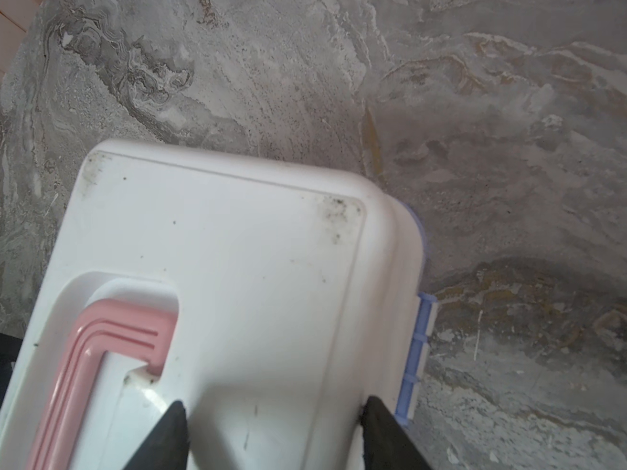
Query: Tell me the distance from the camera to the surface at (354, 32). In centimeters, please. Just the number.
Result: 25.3
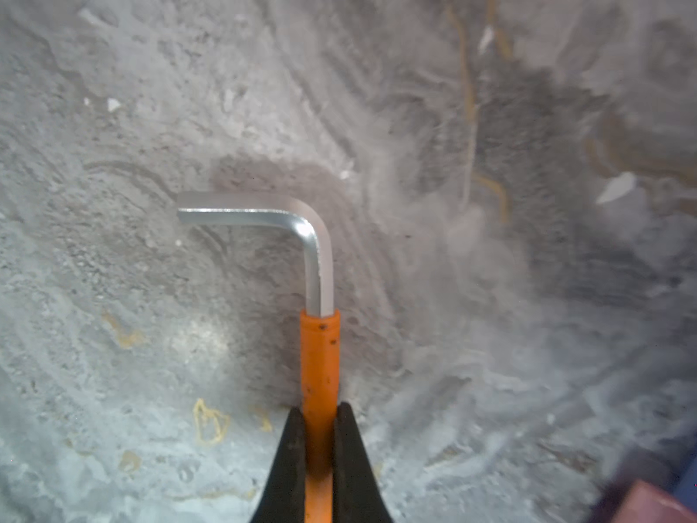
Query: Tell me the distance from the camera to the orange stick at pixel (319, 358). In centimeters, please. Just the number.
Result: 8.4
